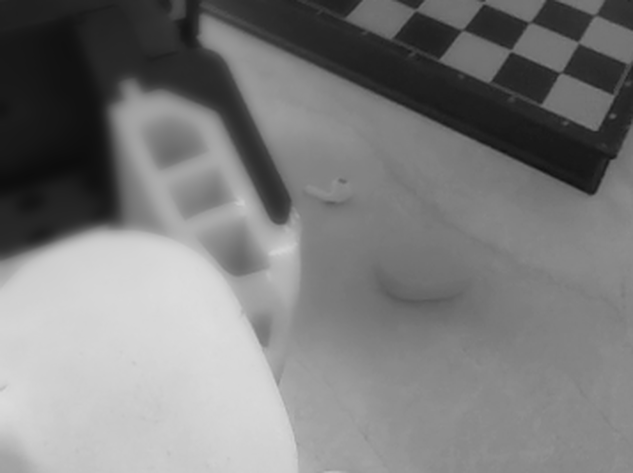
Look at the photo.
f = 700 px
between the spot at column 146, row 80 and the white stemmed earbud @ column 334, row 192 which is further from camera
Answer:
The white stemmed earbud @ column 334, row 192.
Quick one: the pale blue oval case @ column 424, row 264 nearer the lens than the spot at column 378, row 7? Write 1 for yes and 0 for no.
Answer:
1
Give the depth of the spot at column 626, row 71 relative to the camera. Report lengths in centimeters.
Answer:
Approx. 50.0 centimetres.
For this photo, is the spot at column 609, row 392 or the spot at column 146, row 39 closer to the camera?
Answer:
The spot at column 146, row 39.
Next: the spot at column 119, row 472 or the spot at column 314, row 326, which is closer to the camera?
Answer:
The spot at column 119, row 472.
